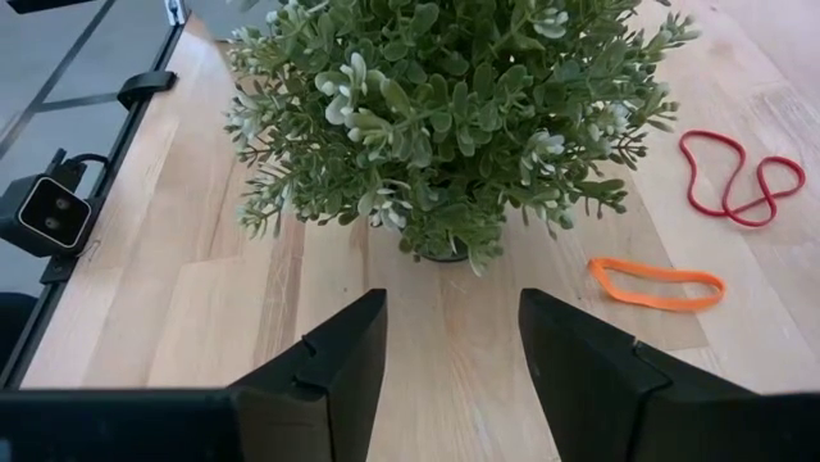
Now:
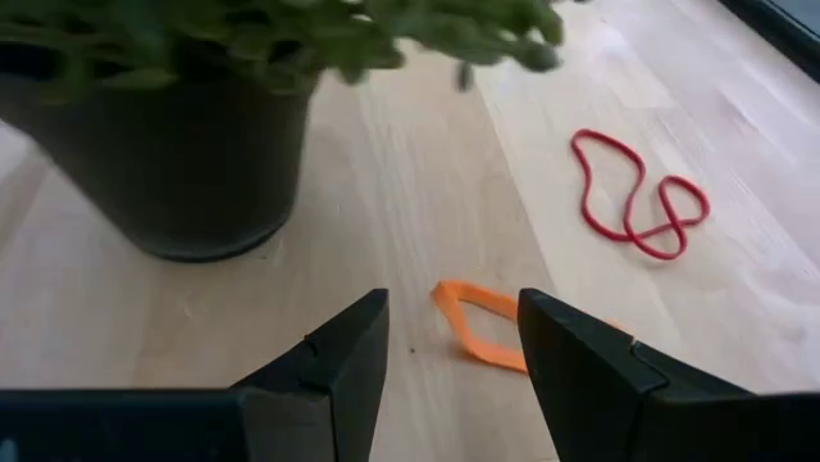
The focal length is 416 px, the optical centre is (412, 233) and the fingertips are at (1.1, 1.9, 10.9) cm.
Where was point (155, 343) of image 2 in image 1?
[449, 304]
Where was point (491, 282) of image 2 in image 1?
[623, 256]
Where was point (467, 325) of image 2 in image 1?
[610, 282]
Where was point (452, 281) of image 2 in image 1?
[598, 258]
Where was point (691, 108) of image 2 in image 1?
[799, 82]
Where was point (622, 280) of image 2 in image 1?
[720, 244]
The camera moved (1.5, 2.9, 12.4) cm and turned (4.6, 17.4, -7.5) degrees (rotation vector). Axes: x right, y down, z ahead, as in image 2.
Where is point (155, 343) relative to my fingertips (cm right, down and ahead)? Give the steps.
Match in image 1: (449, 304)
Lens distortion: small
With the camera's turn undone = (449, 304) rotated by (-4.6, -17.4, 7.5) degrees = (309, 337)
Shift in x = 309 - 155 = 154 px
Pixels from centre = 309 - 412 = -103 px
Depth = (focal length * move right - pixels from centre * move ahead) / shift = (416 * 1.5 - (-103) * 12.4) / 154 = (624 - (-1277.2)) / 154 = 1901.2 / 154 = 12.3 cm
Right of the camera = (x - centre x) * depth / focal length = (155 - 412) * 12.3 / 416 = -7.6 cm
Down from the camera = (y - centre y) * depth / focal length = (343 - 233) * 12.3 / 416 = 3.3 cm
From the fingertips = (right, down, depth) - fingertips = (-7.6, 3.3, 12.3) - (1.1, 1.9, 10.9) = (-8.7, 1.4, 1.4) cm
Would closing now pinch that exact spot? no
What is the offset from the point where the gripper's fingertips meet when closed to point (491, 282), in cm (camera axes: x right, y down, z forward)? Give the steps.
Match in image 1: (623, 256)
Lens distortion: small
With the camera's turn undone = (623, 256) rotated by (-4.6, -17.4, 7.5) degrees = (477, 303)
Shift in y = 303 - 282 = 21 px
Pixels from centre = 303 - 233 = 70 px
Depth = (focal length * move down - pixels from centre * move ahead) / shift = (416 * 2.9 - 70 * 12.4) / 21 = (1206.4 - 868) / 21 = 338.4 / 21 = 16.1 cm
Right of the camera = (x - centre x) * depth / focal length = (491 - 412) * 16.1 / 416 = 3.1 cm
Down from the camera = (y - centre y) * depth / focal length = (282 - 233) * 16.1 / 416 = 1.9 cm
From the fingertips = (right, down, depth) - fingertips = (3.1, 1.9, 16.1) - (1.1, 1.9, 10.9) = (2.0, 0.0, 5.2) cm
Would closing now pinch that exact spot? no
